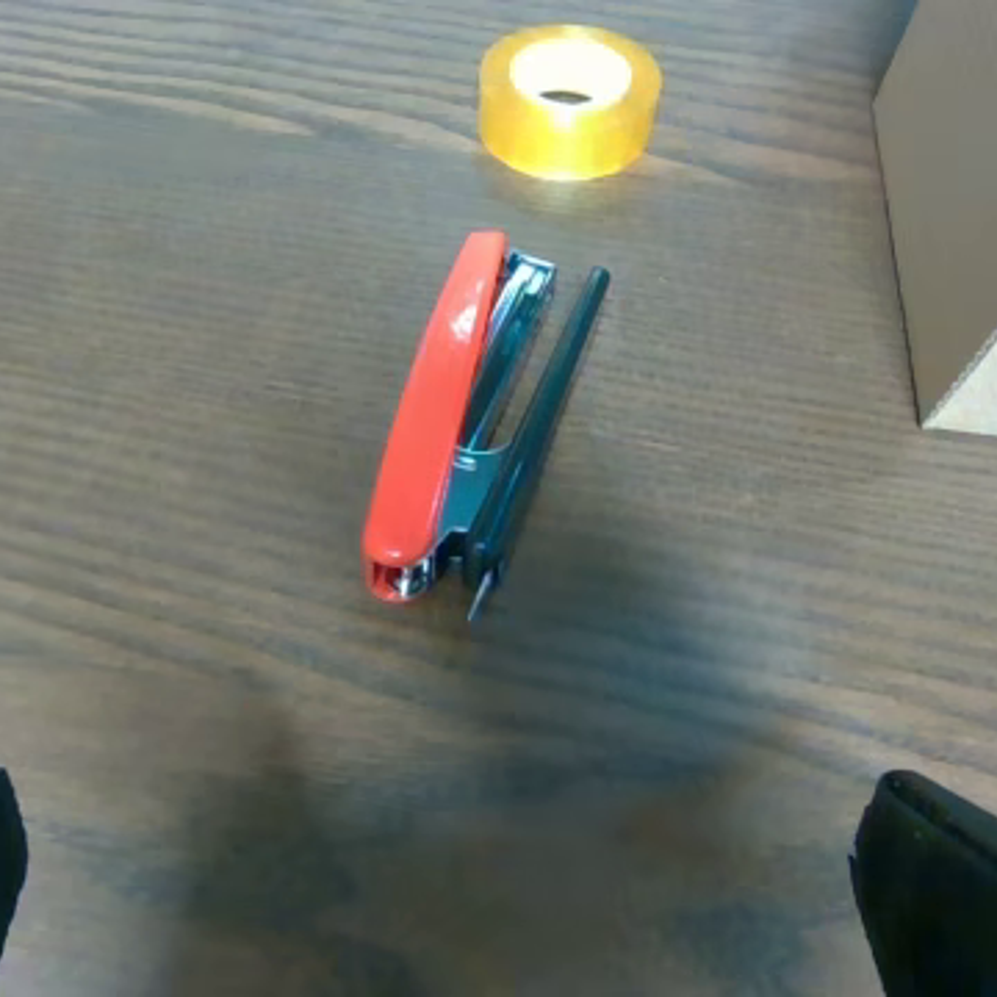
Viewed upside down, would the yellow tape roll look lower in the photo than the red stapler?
yes

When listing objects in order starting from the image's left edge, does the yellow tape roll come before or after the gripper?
after

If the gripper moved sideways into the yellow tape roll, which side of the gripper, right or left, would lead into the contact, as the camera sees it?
right

